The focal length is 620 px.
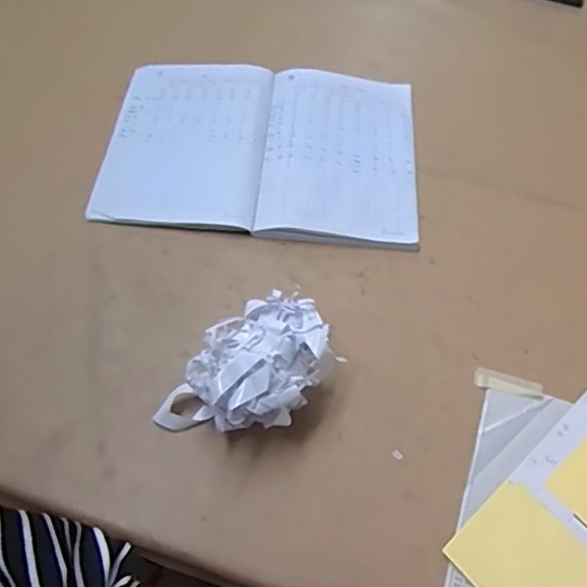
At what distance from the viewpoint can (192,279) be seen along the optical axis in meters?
0.61

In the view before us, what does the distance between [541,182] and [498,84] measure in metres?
0.18

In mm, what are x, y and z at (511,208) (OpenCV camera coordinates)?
(235, -92, 671)

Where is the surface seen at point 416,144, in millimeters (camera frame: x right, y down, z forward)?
(139, -168, 704)

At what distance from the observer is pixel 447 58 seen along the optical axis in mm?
841

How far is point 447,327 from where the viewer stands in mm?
589

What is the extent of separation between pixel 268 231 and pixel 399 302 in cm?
14.8

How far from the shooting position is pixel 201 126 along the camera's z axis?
2.295 ft

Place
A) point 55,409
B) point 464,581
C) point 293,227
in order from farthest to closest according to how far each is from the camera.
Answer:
point 293,227
point 55,409
point 464,581

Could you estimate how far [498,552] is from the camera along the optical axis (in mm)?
472

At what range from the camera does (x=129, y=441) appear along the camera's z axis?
509 mm

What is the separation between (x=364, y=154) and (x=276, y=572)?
438 millimetres

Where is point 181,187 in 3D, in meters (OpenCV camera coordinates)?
(-0.117, -0.110, 0.650)

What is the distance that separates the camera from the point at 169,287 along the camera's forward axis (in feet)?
1.97

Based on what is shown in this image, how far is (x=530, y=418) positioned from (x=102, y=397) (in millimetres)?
367

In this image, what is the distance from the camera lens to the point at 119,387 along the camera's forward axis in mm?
536

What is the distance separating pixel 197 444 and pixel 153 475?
0.137 feet

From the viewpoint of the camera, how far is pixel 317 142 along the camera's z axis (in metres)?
0.69

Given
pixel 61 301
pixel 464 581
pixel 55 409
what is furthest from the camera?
pixel 61 301

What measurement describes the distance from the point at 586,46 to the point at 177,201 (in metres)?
0.60

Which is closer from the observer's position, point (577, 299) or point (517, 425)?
point (517, 425)

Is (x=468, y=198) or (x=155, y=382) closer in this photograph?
(x=155, y=382)
